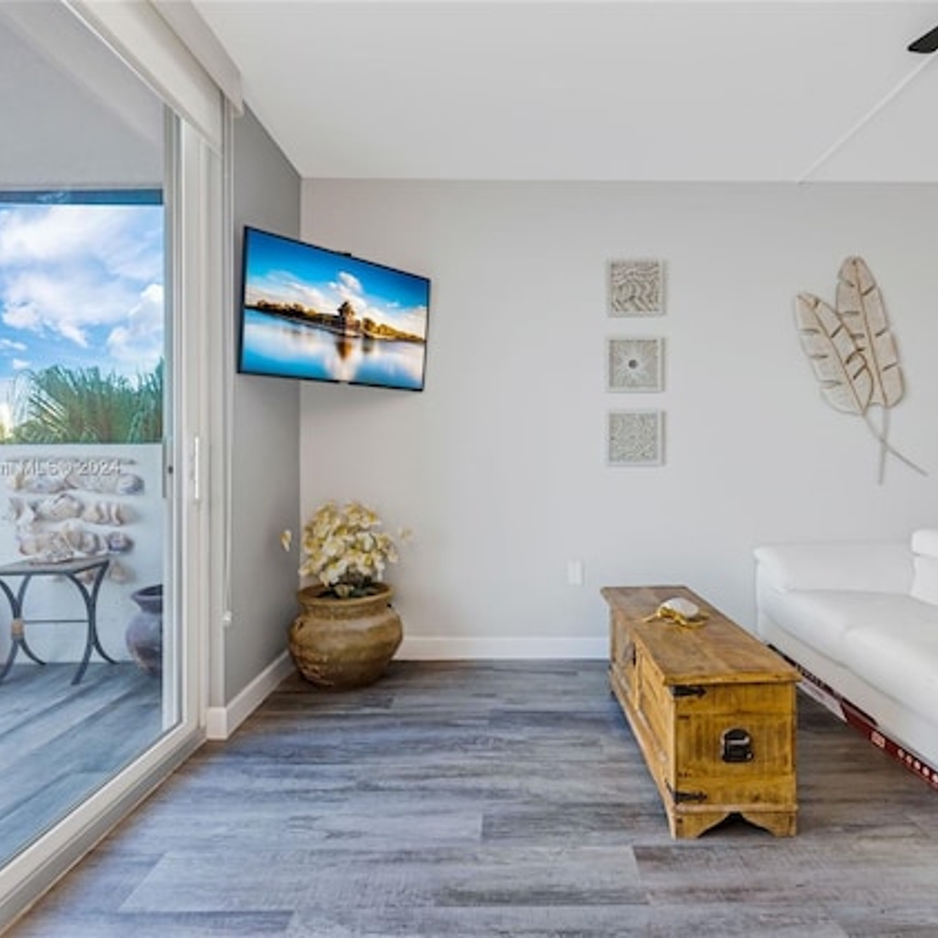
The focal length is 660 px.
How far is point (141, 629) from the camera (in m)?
2.250
